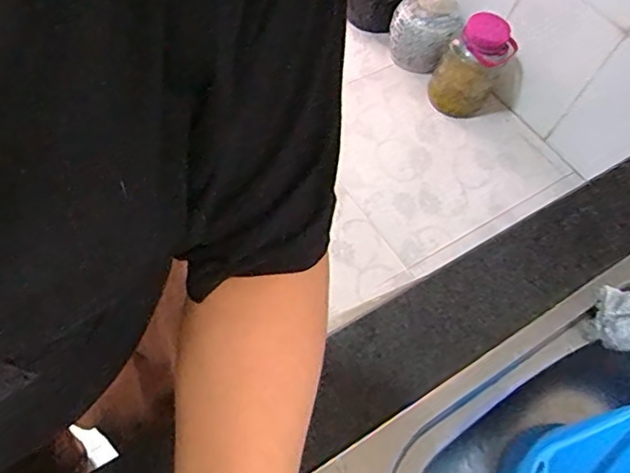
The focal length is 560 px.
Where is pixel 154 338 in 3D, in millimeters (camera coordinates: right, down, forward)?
(-131, 82, 452)

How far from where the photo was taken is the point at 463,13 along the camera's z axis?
5.657ft

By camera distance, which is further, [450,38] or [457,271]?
[450,38]

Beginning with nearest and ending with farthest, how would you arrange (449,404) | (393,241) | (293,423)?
(293,423), (449,404), (393,241)

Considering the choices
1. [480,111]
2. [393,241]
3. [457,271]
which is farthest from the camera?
[480,111]

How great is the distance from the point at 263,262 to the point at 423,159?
1.510m

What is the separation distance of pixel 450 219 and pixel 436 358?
3.409 feet

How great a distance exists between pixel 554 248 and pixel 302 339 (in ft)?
1.472

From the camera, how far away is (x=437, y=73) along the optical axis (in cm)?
173.8

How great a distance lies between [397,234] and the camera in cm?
154.3

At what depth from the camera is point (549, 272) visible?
0.637 metres

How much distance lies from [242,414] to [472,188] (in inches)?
58.85

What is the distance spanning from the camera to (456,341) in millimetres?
577

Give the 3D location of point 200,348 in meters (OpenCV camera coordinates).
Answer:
(-0.062, 0.060, 0.303)

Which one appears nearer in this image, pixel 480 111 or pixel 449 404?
pixel 449 404

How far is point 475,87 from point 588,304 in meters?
1.165

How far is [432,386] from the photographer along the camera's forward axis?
54.9cm

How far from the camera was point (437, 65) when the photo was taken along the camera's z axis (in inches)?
68.12

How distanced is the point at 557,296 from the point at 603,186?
0.199 metres

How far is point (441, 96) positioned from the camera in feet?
5.768

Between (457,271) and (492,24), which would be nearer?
(457,271)

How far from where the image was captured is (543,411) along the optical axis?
714mm

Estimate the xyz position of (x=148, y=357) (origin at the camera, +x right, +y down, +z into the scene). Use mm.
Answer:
(-138, 99, 460)
